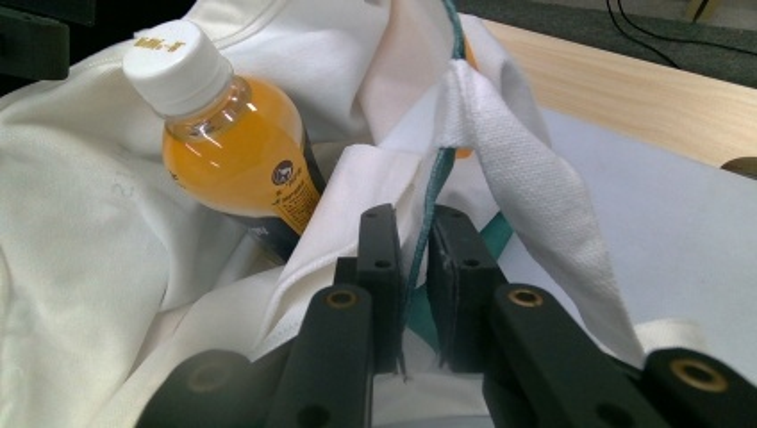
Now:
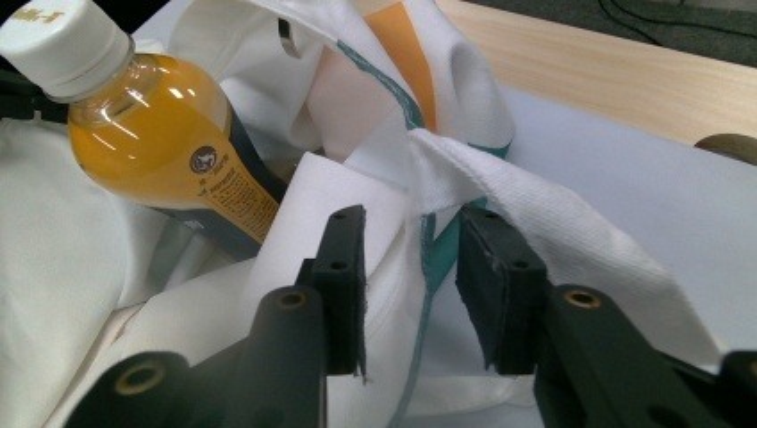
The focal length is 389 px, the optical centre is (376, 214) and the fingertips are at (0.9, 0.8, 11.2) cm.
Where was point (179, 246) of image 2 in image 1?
[229, 250]
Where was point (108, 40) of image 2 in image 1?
[215, 66]
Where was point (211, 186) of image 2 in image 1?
[284, 196]
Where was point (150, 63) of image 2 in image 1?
[243, 85]
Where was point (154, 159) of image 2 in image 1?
[241, 171]
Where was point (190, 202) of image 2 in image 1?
[263, 210]
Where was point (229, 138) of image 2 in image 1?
[303, 153]
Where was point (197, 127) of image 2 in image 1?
[280, 144]
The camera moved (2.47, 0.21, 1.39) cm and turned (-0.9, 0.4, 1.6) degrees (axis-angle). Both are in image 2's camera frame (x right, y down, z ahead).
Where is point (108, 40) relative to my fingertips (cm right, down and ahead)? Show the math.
Same point in image 1: (215, 66)
Lens distortion: small
Corrected for the turn = (215, 66) rotated by (0.9, -0.4, -1.6) degrees = (207, 63)
Shift in x = 207 - 108 = 99 px
Pixels from centre = 207 - 376 = -169 px
Depth = (focal length * move right - pixels from centre * move ahead) / shift = (389 * 2.47 - (-169) * 1.39) / 99 = (960.83 - (-234.91)) / 99 = 1195.74 / 99 = 12.1 cm
Right of the camera ≈ -8.5 cm
Down from the camera ≈ -5.5 cm
Offset = (right, down, depth) - fingertips = (-8.5, -5.5, 12.1) - (0.9, 0.8, 11.2) = (-9.4, -6.3, 0.9) cm
Would closing now pinch that exact spot? no
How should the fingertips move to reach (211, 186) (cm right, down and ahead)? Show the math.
Same point in image 1: (284, 196)
Lens distortion: small
Corrected for the turn = (284, 196) rotated by (0.9, -0.4, -1.6) degrees = (280, 192)
Shift in x = 280 - 211 = 69 px
Pixels from centre = 280 - 376 = -96 px
Depth = (focal length * move right - pixels from centre * move ahead) / shift = (389 * 2.47 - (-96) * 1.39) / 69 = (960.83 - (-133.44)) / 69 = 1094.27 / 69 = 15.9 cm
Right of the camera = (x - centre x) * depth / focal length = (211 - 376) * 15.9 / 389 = -6.7 cm
Down from the camera = (y - centre y) * depth / focal length = (186 - 214) * 15.9 / 389 = -1.1 cm
Offset = (right, down, depth) - fingertips = (-6.7, -1.1, 15.9) - (0.9, 0.8, 11.2) = (-7.6, -1.9, 4.7) cm
Would closing now pinch that exact spot? no
